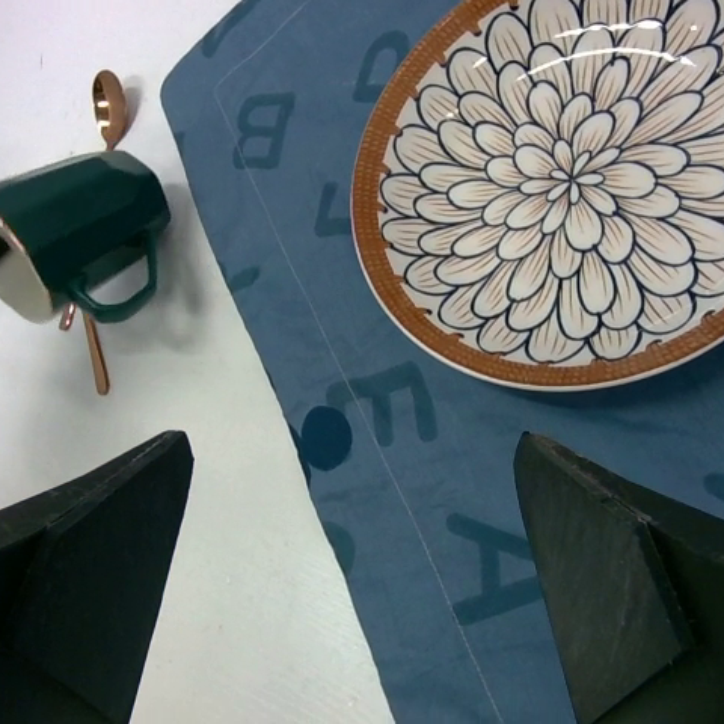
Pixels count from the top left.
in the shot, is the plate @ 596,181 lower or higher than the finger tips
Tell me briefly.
The plate @ 596,181 is higher in the shot.
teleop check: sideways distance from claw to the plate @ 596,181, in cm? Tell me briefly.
11.2 cm to the right, roughly.
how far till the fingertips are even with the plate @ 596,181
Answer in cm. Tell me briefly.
15.8 cm in the pointing direction.
